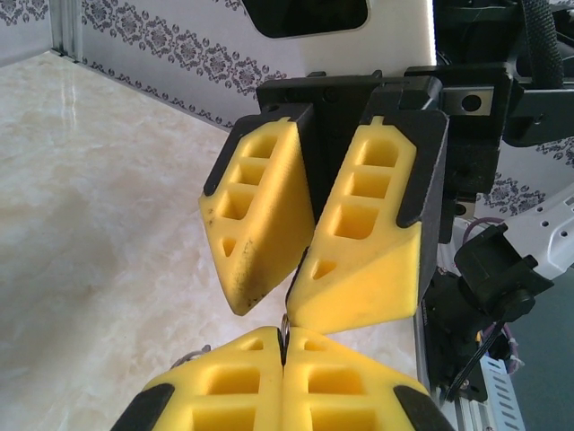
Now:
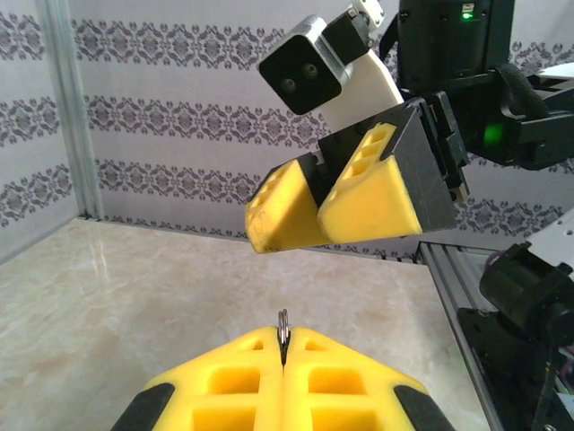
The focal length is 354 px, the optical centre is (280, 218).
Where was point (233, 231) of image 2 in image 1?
[224, 119]
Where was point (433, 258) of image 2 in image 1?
hidden
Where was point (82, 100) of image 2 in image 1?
out of view
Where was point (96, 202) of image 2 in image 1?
[75, 38]
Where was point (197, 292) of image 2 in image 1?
[177, 176]
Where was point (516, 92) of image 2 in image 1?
moved
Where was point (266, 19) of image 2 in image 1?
out of view
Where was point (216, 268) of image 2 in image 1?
[201, 156]
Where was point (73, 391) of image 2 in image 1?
[34, 246]
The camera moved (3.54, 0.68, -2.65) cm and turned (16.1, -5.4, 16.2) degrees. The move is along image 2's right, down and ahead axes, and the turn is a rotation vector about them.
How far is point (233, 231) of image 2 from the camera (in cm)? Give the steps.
In image 1: (224, 119)
Lens distortion: small
Corrected for the turn = (224, 119) rotated by (-16.1, 5.4, -16.2) degrees = (248, 234)
Shift in x = 248 - 233 = 15 px
Pixels from centre = 248 - 280 = -32 px
Depth = (focal length · move right - pixels from centre · move ahead) / shift = (354 · 3.54 - (-32) · (-2.65)) / 15 = (1253.16 - 84.8) / 15 = 1168.36 / 15 = 77.9 cm
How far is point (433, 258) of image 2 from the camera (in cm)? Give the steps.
In image 1: hidden, so can't triangulate
Depth ≈ 66.2 cm
